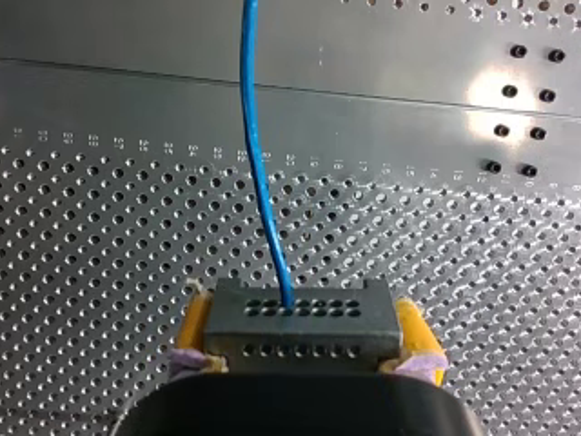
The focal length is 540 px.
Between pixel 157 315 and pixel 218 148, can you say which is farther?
pixel 157 315

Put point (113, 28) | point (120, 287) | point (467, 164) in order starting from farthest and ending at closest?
point (120, 287) > point (467, 164) > point (113, 28)

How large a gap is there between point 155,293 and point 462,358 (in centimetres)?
28.6

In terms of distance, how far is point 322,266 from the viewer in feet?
1.562

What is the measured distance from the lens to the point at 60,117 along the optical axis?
441 millimetres

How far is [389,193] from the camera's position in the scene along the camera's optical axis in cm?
45.7

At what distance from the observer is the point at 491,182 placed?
45.5 centimetres

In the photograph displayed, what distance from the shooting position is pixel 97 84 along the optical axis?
43.4 centimetres

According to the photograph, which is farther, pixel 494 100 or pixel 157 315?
pixel 157 315

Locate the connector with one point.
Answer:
(300,317)

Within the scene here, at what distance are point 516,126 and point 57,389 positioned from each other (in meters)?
0.469

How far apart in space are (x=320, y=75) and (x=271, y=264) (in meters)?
0.165

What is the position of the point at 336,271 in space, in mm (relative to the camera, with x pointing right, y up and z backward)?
(41, -47, -482)

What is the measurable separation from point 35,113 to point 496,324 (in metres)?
0.431

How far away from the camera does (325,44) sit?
1.393 feet

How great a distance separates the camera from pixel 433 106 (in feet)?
1.436

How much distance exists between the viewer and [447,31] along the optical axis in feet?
1.383

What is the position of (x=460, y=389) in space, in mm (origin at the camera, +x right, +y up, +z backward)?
(161, -163, -514)
